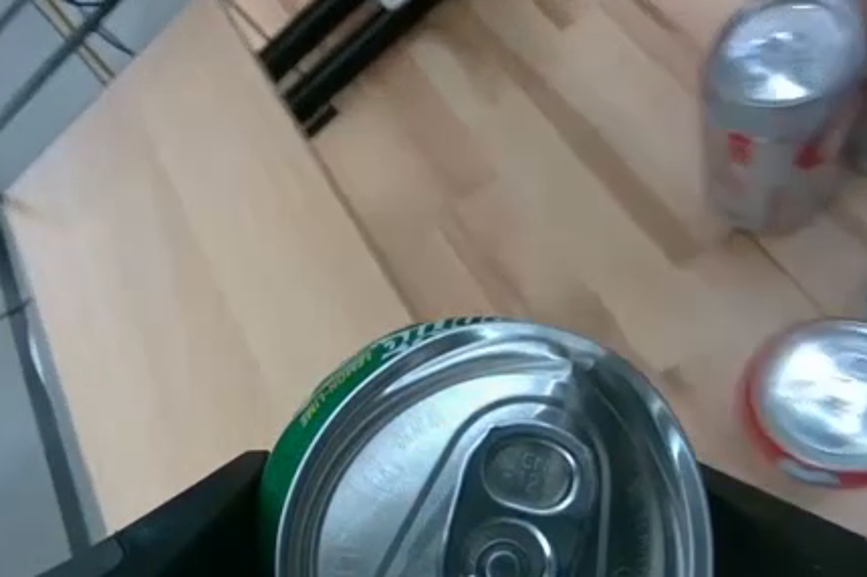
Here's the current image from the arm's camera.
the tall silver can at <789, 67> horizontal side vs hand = Right.
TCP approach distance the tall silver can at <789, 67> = 18.7 cm.
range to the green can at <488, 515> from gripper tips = 3.2 cm.
